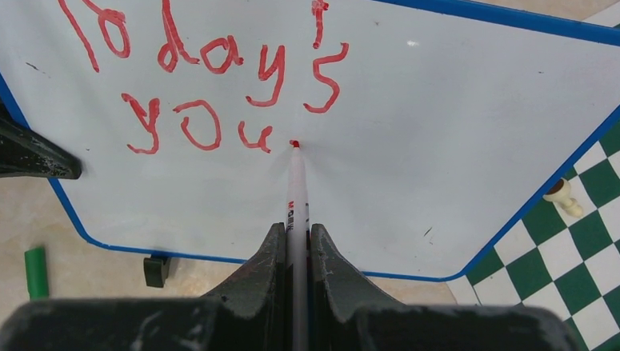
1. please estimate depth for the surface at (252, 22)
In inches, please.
It's about 5.5 in away.
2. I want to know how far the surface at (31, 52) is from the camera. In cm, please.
Roughly 15.2 cm.
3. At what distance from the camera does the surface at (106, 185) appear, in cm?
It's roughly 21.2 cm from the lens.
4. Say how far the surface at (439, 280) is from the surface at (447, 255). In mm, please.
About 38 mm.
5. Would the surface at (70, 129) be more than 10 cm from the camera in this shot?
yep
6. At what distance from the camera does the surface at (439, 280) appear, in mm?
It's roughly 283 mm from the lens.
